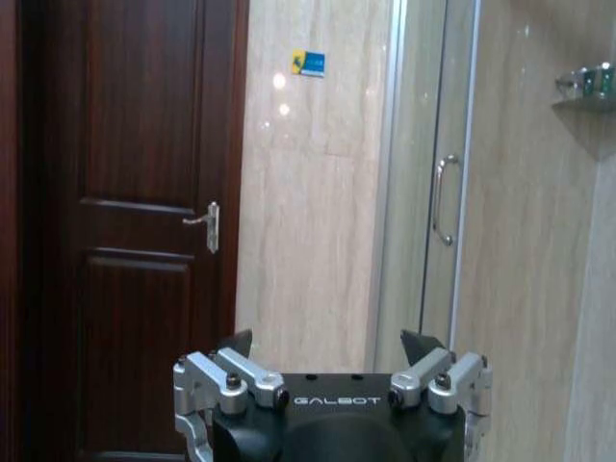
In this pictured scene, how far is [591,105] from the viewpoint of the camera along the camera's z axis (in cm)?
117.8

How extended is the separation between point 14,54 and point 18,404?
36.85 inches

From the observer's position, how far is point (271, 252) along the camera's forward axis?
118.4 centimetres

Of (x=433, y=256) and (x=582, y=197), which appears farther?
(x=582, y=197)

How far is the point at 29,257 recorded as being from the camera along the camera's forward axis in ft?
3.735

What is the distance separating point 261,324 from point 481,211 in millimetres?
938

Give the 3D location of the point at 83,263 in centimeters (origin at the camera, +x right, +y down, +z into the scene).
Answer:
(-90.2, 8.8, 122.2)

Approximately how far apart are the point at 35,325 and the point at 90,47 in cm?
82.6

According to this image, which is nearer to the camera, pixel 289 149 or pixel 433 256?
pixel 433 256

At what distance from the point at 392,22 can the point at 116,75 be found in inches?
42.10

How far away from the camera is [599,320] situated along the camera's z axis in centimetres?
119.4

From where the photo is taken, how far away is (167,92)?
1.224 metres

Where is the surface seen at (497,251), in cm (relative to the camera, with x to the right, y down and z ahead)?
(75.4, 5.5, 126.5)

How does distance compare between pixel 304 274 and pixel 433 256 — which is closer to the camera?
pixel 433 256

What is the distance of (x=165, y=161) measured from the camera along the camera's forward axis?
123.3cm

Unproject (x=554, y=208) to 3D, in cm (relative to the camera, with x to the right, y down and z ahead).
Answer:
(99.6, -7.7, 127.4)

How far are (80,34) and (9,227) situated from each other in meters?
0.592

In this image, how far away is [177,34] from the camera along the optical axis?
121.8 centimetres

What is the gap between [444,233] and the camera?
77.2 cm

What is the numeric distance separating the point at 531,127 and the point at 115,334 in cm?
179.0

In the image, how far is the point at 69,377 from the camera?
1241 mm
